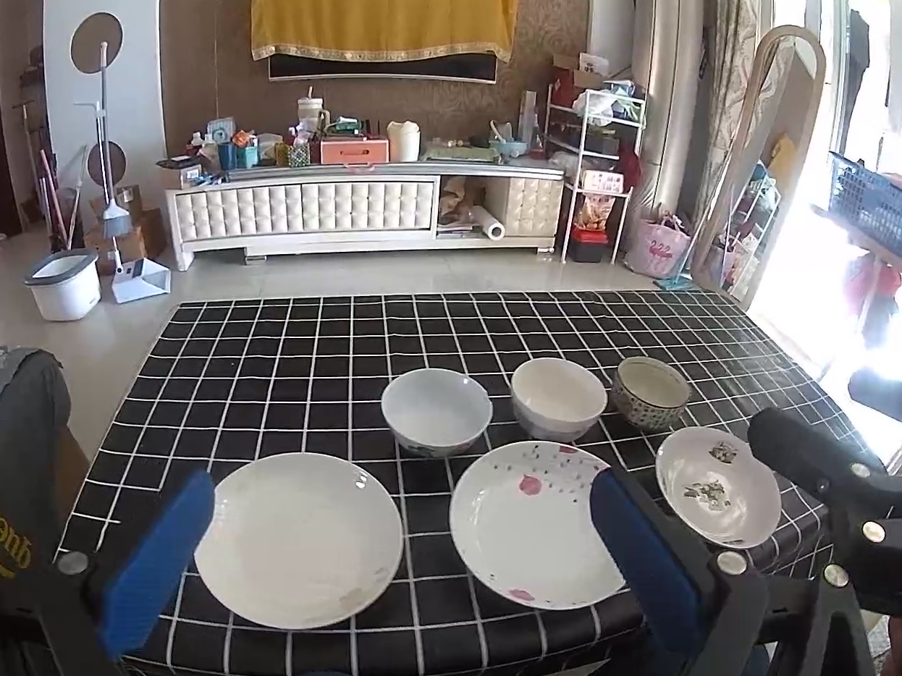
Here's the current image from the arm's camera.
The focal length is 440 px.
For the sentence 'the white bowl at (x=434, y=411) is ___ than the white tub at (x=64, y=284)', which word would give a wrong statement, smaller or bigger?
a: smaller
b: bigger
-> b
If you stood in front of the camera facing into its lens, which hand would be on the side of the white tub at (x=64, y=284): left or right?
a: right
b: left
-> a
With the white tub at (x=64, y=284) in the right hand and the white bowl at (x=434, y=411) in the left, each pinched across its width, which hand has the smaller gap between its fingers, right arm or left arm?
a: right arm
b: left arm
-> b
